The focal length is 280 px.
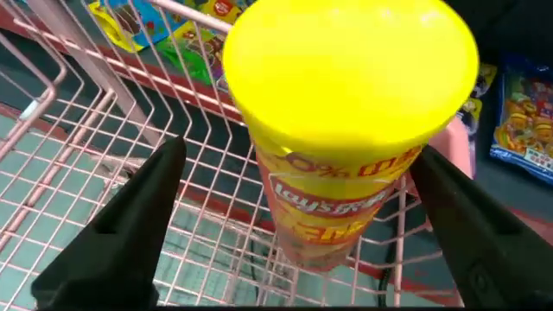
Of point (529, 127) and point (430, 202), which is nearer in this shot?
point (430, 202)

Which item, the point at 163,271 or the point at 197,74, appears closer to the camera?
the point at 197,74

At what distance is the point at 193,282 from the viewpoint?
0.754 m

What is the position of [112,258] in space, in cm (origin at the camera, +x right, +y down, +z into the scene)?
(-4.2, 2.5, 7.1)

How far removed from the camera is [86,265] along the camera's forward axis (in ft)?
0.225

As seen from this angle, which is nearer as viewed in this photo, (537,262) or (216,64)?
(537,262)

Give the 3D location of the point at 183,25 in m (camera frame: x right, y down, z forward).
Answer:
(-0.154, -0.225, 0.462)

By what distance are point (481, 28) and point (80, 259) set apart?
0.639 meters

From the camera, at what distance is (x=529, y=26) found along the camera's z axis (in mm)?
466

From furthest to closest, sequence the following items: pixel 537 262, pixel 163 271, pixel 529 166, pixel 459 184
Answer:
pixel 163 271, pixel 529 166, pixel 459 184, pixel 537 262

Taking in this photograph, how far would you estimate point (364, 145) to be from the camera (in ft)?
0.236

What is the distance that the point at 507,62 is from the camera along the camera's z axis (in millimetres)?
492

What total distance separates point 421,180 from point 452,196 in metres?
0.020

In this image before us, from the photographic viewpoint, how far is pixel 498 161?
1.433 ft

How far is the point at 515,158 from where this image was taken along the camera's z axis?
0.414 m

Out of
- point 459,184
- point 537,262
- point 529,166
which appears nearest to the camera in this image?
point 537,262

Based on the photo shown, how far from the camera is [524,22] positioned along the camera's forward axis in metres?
0.464

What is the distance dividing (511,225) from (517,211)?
1.438 ft

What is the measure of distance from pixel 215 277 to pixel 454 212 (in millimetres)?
777

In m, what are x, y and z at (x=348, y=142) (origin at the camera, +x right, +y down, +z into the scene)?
(0.018, -0.005, 0.072)

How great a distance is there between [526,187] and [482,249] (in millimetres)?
471

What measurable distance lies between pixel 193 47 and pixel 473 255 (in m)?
0.469

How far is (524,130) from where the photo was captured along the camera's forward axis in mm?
432
